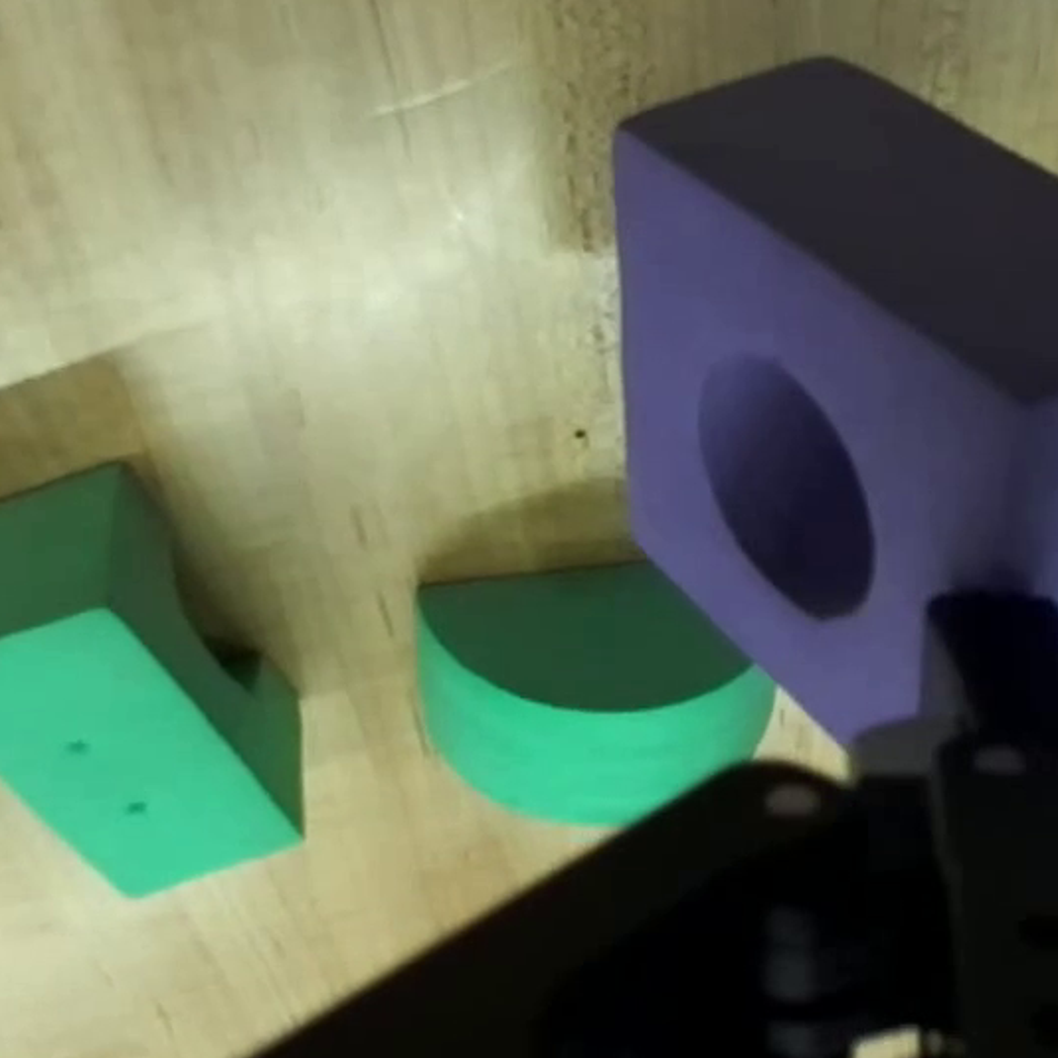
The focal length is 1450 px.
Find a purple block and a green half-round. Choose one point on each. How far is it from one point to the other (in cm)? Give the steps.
Purple block: at (934, 422), depth ~ 15.8 cm
Green half-round: at (584, 756), depth ~ 28.4 cm
Difference across the image ~ 7.6 cm
Depth difference = 28.4 - 15.8 = 12.6 cm
Distance = sqrt(difference across the image**2 + depth difference**2) = sqrt(7.6**2 + 12.6**2) = 14.7 cm
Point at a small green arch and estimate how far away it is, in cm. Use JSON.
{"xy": [88, 756], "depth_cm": 25.5}
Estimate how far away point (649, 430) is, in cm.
22.1
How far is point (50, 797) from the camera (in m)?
0.26
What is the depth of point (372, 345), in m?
0.26
